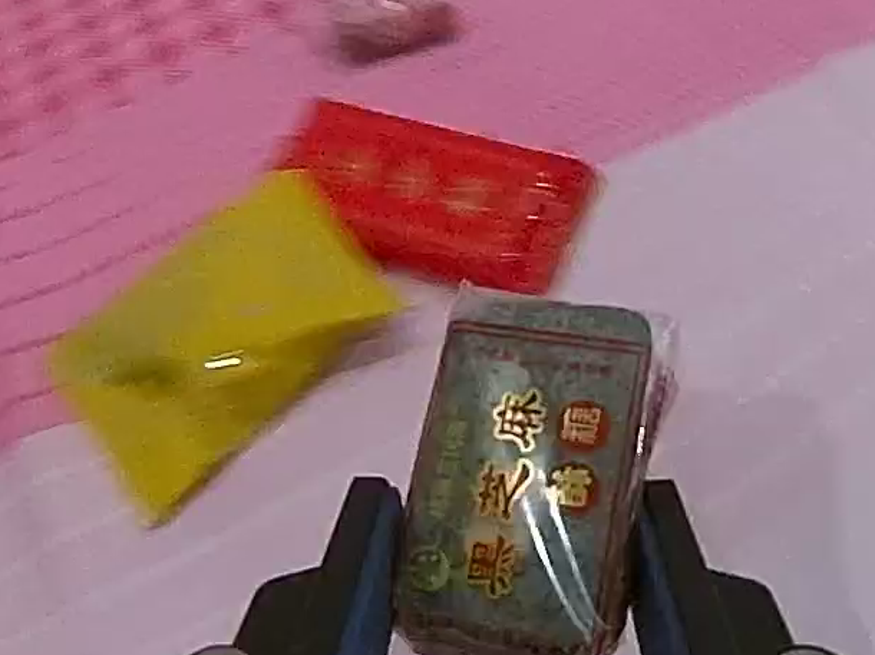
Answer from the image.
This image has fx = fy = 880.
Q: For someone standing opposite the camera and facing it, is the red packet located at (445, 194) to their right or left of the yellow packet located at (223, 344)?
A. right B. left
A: B. left
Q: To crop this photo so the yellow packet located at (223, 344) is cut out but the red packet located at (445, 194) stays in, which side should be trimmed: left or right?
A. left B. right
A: A. left
